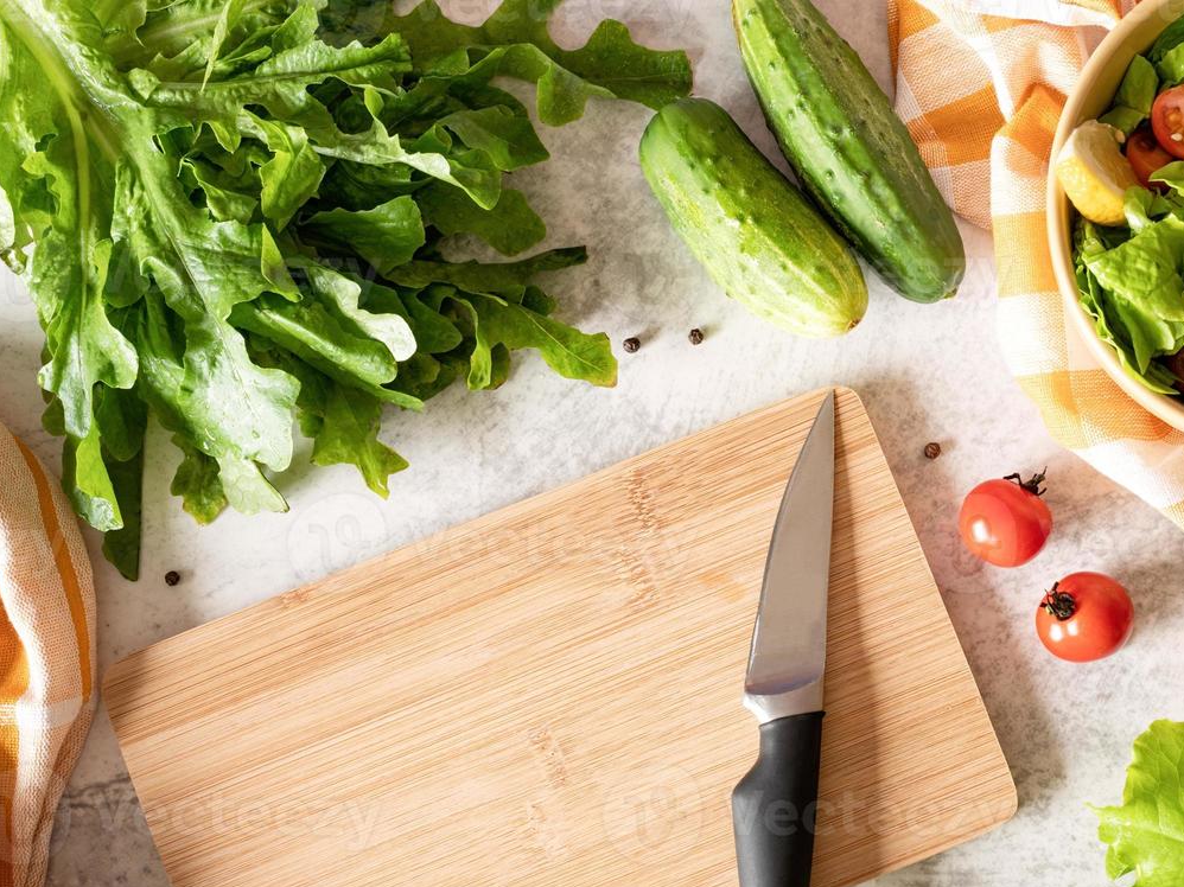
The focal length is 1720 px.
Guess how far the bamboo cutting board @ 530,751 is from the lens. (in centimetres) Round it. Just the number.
53

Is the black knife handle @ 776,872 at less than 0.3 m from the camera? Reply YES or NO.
NO

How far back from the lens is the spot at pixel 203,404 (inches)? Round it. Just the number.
20

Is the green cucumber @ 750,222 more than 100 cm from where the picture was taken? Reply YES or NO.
NO

